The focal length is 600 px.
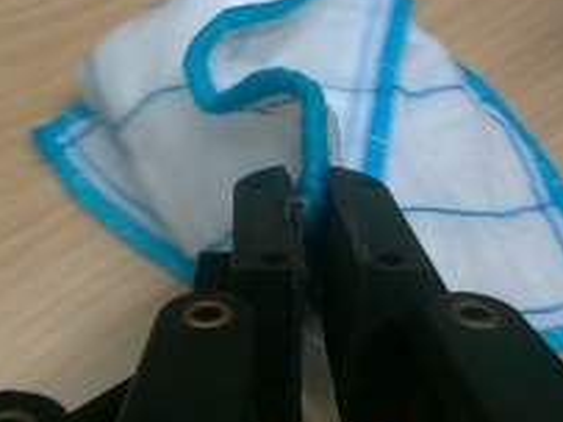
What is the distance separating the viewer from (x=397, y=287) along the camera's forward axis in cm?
7.9

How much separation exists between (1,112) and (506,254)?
0.553 feet

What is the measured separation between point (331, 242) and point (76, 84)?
5.73 inches

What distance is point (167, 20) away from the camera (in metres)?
0.18

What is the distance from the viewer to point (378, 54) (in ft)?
0.61

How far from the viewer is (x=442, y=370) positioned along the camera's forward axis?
6.7cm

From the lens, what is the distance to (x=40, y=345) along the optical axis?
0.16m

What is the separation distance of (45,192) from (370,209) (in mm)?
123

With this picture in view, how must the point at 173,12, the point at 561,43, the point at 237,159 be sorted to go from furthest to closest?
the point at 561,43 > the point at 173,12 > the point at 237,159

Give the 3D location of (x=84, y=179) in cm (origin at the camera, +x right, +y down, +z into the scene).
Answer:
(-6.2, -1.0, 18.4)

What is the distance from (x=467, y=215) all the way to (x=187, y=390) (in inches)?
5.46

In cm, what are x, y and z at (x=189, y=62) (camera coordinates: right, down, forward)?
(-2.6, -4.1, 16.5)

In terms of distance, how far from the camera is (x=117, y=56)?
0.18m

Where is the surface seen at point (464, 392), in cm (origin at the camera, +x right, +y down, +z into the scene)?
(1.8, 1.8, 6.2)

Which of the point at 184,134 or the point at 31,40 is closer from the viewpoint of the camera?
the point at 184,134

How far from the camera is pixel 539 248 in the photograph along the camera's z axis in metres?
0.18

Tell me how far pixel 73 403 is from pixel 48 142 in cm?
8.5

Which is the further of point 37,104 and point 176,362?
point 37,104

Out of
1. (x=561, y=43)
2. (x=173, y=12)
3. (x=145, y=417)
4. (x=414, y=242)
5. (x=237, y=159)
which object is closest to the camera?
(x=145, y=417)

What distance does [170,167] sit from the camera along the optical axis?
0.549ft

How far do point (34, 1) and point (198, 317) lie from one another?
0.669ft

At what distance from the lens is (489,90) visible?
21.8 centimetres

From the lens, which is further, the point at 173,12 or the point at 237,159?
the point at 173,12
